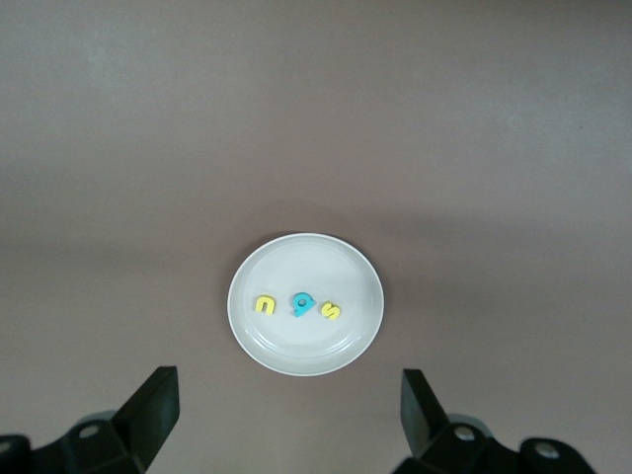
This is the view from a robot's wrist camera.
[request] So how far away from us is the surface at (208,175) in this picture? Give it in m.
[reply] Around 0.458 m.
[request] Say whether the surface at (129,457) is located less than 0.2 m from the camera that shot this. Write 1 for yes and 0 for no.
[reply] 1
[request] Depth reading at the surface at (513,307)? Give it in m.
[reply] Around 0.521 m.
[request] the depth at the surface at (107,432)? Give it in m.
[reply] Around 0.108 m.
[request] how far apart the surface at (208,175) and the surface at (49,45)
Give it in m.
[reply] Around 0.215 m.
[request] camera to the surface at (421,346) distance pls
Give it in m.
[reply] Around 0.530 m.
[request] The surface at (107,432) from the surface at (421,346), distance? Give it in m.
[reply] Around 0.478 m.
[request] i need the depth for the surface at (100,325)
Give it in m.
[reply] Around 0.502 m.
